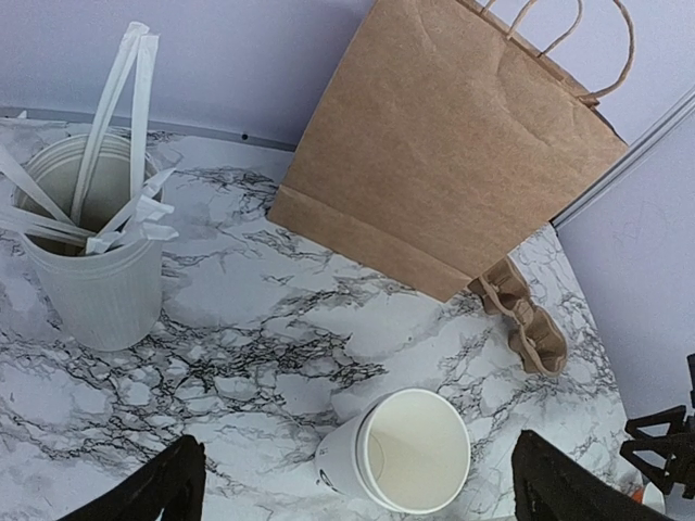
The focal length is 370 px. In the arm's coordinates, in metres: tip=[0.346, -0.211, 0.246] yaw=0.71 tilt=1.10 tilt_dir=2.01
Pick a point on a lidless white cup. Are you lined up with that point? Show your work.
Lidless white cup: at (399, 456)
Spot straight below the gripper: (232, 472)
Gap right in the picture ≈ 0.137 m
Gap up in the picture ≈ 0.020 m
Picture right, in the arm's axes = (cos(yaw), sin(yaw)) = (cos(0.71), sin(0.71)) = (0.758, 0.652)
Picture up, in the arm's axes = (-sin(yaw), cos(yaw)) = (-0.652, 0.758)
Move = gap right × picture right + gap up × picture up = 0.137 × (0.758, 0.652) + 0.020 × (-0.652, 0.758) = (0.091, 0.104) m
Target = tip + move = (0.346, -0.211) + (0.091, 0.104) = (0.437, -0.107) m
Length of the move = √(0.091² + 0.104²) = 0.138 m
Lined up (within 0.02 m)? 0.138 ≥ 0.02, so no
